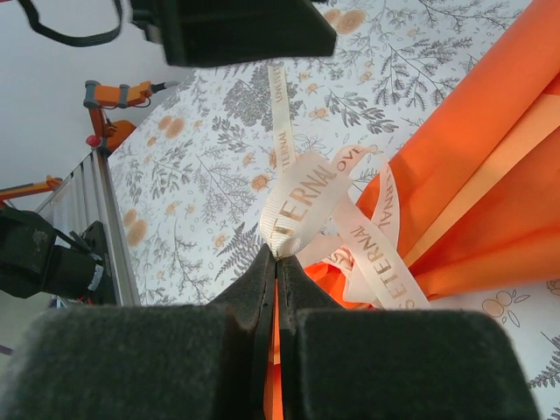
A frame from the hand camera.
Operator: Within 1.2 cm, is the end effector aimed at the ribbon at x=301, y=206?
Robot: no
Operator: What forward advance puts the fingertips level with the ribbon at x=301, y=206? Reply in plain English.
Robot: 0.6 cm ahead.
